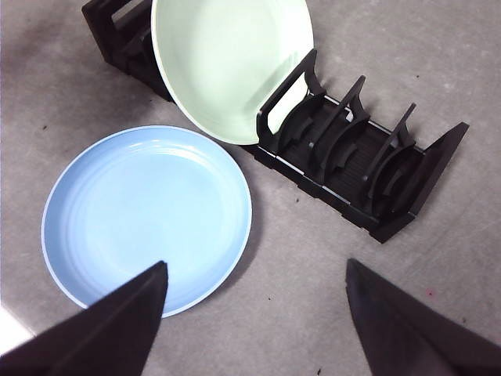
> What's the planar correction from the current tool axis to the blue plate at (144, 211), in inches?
left by 4.6 inches / down by 3.2 inches
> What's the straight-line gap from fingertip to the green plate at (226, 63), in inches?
11.6 inches
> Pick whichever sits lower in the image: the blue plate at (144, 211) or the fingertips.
the fingertips
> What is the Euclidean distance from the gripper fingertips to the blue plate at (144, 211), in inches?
10.5 inches
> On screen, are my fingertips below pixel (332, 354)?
no
